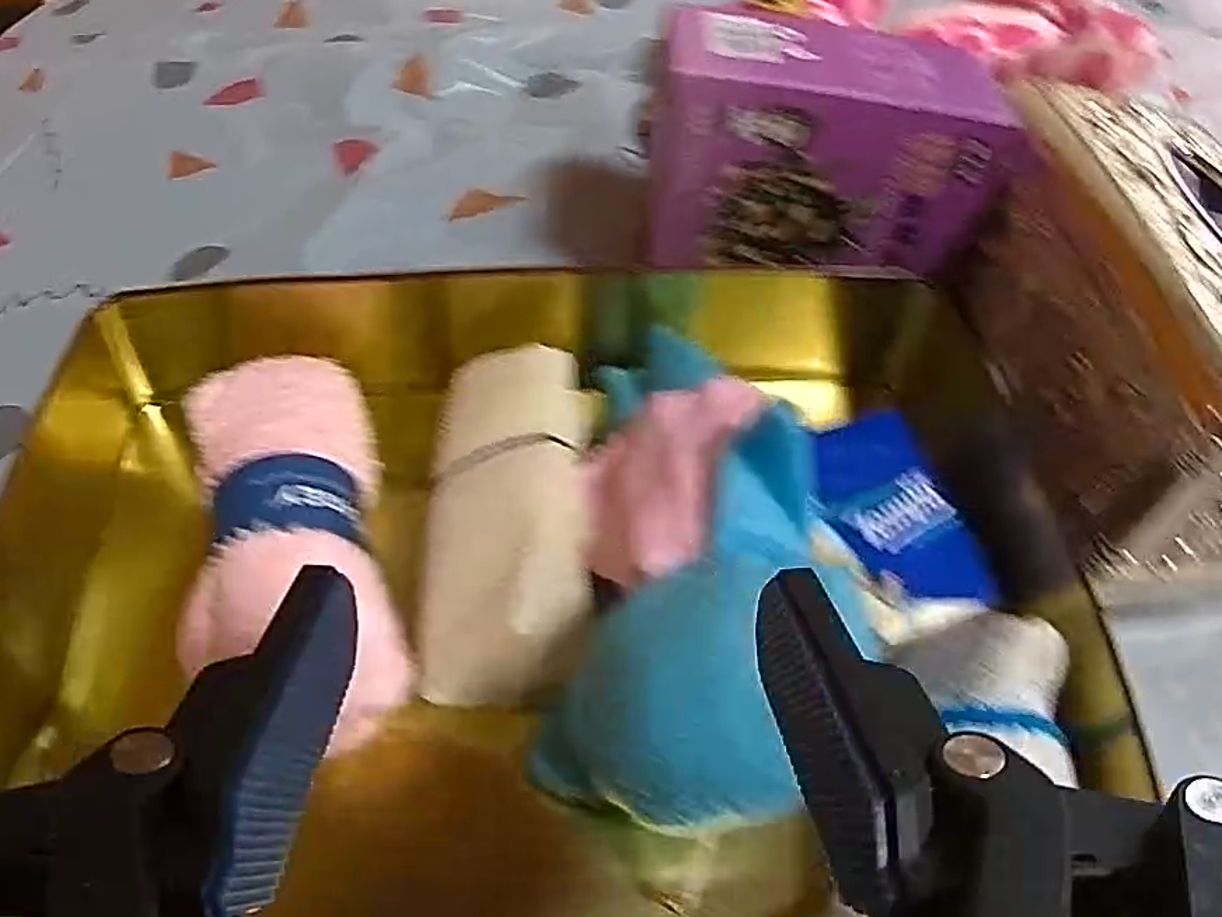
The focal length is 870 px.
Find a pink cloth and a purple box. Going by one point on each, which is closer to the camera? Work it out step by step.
Pink cloth: at (659, 485), depth: about 21.2 cm
Purple box: at (813, 163), depth: about 26.6 cm
Depths: 21.2 < 26.6
Closer: pink cloth
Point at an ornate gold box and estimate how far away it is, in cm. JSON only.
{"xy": [1177, 331], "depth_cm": 18.5}
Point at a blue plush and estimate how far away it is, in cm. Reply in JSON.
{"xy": [687, 682], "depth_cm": 16.2}
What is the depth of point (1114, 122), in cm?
24.7
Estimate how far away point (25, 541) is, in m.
0.204
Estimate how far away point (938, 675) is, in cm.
17.4
